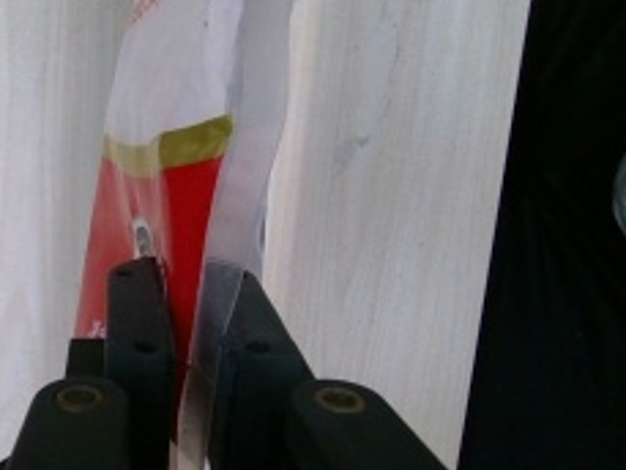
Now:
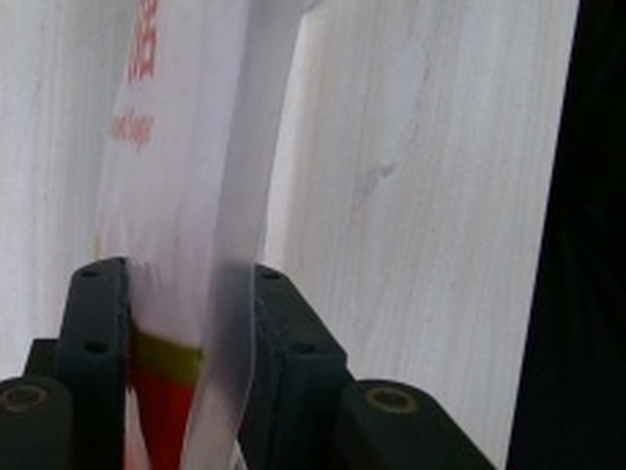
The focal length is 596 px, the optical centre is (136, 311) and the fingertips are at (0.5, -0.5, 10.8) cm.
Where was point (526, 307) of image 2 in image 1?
[486, 262]
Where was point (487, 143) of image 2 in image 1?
[452, 115]
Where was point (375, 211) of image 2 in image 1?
[352, 179]
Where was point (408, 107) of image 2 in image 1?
[382, 83]
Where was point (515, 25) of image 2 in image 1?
[476, 9]
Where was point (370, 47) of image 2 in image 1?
[348, 28]
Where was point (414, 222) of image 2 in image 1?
[386, 188]
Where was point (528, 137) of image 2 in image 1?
[488, 110]
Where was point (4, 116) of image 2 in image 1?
[12, 94]
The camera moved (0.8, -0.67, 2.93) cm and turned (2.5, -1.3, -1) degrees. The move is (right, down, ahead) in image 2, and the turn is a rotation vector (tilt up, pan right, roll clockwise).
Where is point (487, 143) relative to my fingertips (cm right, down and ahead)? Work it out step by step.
Match in image 1: (452, 115)
Lens distortion: small
Corrected for the turn = (452, 115) rotated by (-2.5, 1.3, 1) degrees = (468, 147)
Disparity in x = 468 − 487 = -19 px
Pixels from centre = 468 − 136 = 332 px
Depth = (focal length × move right − pixels from centre × move ahead) ÷ disparity = (596 × 0.8 − 332 × 2.93) ÷ (-19) = (476.8 − 972.76) ÷ (-19) = -495.96 ÷ (-19) = 26.1 cm
Right of the camera ≈ 15.5 cm
Down from the camera ≈ -7.5 cm
From the fingertips = (right, down, depth) − fingertips = (15.5, -7.5, 26.1) − (0.5, -0.5, 10.8) = (15.0, -7.0, 15.3) cm
Between the fingers? no
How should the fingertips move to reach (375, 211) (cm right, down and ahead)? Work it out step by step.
Match in image 1: (352, 179)
Lens distortion: small
Corrected for the turn = (352, 179) rotated by (-2.5, 1.3, 1) degrees = (368, 209)
Disparity in x = 368 − 375 = -7 px, too small to triangulate
Depth by eye ≈ 26.4 cm
Right of the camera = (x − centre x) × depth ÷ focal length = (375 − 136) × 26.4 ÷ 596 = 10.6 cm
Down from the camera = (y − centre y) × depth ÷ focal length = (211 − 311) × 26.4 ÷ 596 = -4.4 cm
From the fingertips = (right, down, depth) − fingertips = (10.6, -4.4, 26.4) − (0.5, -0.5, 10.8) = (10.1, -3.9, 15.6) cm
Between the fingers? no
